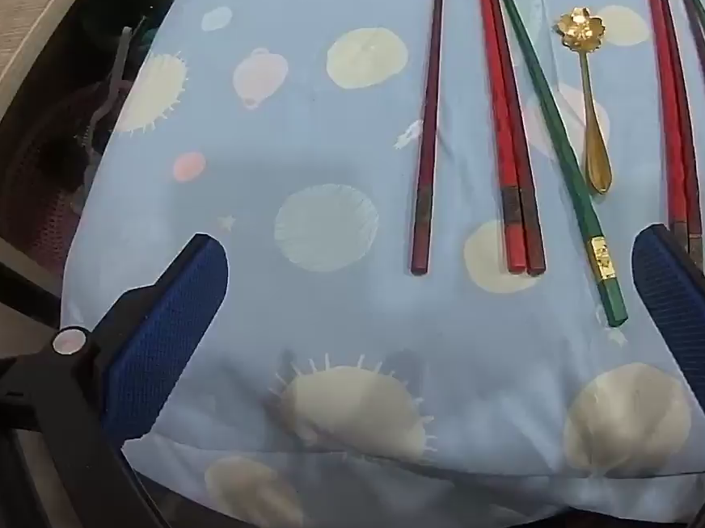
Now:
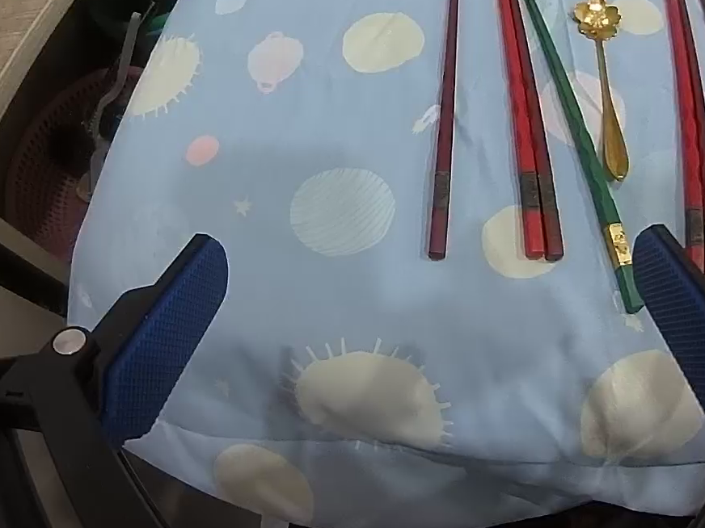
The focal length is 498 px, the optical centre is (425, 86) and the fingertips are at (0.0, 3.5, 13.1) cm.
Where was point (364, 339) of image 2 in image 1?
[347, 355]
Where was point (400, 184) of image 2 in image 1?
[383, 200]
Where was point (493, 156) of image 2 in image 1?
[475, 170]
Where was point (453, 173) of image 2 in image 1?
[436, 188]
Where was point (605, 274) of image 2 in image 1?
[588, 288]
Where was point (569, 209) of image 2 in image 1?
[551, 223]
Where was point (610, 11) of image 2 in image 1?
[594, 23]
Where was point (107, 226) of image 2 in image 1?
[97, 240]
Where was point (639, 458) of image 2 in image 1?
[624, 470]
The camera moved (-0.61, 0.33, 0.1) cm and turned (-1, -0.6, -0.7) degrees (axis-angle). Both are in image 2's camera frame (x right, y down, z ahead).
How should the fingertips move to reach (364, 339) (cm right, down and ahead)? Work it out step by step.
Same point in image 1: (347, 355)
Lens distortion: too large to triangulate
Depth by eye: about 18.0 cm
Right of the camera: about -2.5 cm
Down from the camera: about 10.1 cm
Offset = (right, down, depth) - fingertips = (-2.5, 10.1, 18.0) - (0.0, 3.5, 13.1) = (-2.5, 6.6, 4.9) cm
Between the fingers? no
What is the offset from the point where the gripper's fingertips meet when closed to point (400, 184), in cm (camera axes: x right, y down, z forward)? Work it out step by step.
Same point in image 1: (383, 200)
Lens distortion: small
Corrected for the turn = (383, 200) rotated by (1, 0.6, 0.7) degrees = (387, 190)
Disparity in x = 387 - 400 = -13 px
Pixels from centre = 387 - 425 = -38 px
Depth = (focal length * move right - pixels from centre * move ahead) / disparity = (498 * (-0.61) - (-38) * 0.1) / (-13) = (-303.78 - (-3.8)) / (-13) = -299.98 / (-13) = 23.1 cm
Right of the camera = (x - centre x) * depth / focal length = (400 - 425) * 23.1 / 498 = -1.2 cm
Down from the camera = (y - centre y) * depth / focal length = (184 - 86) * 23.1 / 498 = 4.5 cm
Offset = (right, down, depth) - fingertips = (-1.2, 4.5, 23.1) - (0.0, 3.5, 13.1) = (-1.2, 1.0, 10.0) cm
Between the fingers? no
